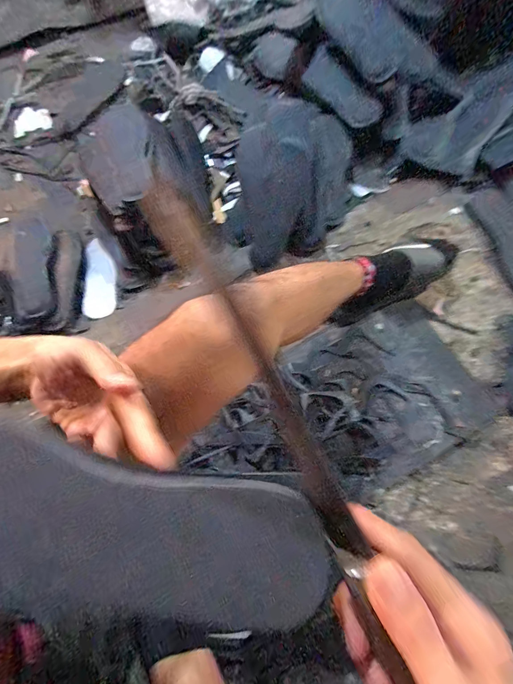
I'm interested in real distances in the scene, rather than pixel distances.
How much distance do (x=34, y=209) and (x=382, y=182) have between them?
818mm

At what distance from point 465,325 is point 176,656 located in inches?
26.64

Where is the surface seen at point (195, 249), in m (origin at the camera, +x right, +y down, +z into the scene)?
(-0.136, -0.205, 0.707)

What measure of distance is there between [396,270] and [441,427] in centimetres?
29.2

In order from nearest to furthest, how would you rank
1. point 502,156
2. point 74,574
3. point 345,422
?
1. point 74,574
2. point 345,422
3. point 502,156

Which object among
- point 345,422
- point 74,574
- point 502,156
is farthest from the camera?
point 502,156

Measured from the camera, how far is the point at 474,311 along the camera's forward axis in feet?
2.049

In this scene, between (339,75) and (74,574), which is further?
(339,75)

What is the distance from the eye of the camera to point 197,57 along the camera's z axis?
2.609ft

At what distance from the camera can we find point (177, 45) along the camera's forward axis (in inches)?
34.30

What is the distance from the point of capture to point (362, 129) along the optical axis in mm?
707

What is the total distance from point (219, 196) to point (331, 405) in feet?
1.785

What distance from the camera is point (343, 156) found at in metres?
0.701

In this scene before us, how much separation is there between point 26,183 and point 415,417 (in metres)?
1.028

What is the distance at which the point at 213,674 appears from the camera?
1.160 ft

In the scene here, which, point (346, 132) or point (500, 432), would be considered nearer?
point (500, 432)

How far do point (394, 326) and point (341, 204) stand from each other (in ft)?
0.944

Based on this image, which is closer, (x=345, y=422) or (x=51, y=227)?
(x=345, y=422)

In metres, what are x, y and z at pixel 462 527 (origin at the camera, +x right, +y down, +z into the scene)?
(0.343, 0.308, 0.528)

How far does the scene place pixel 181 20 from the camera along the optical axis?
86.1cm

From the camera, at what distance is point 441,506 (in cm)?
53.6

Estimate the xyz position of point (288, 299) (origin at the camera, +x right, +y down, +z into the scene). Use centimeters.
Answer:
(3.3, -4.4, 33.1)

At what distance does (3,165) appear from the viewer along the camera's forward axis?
792mm
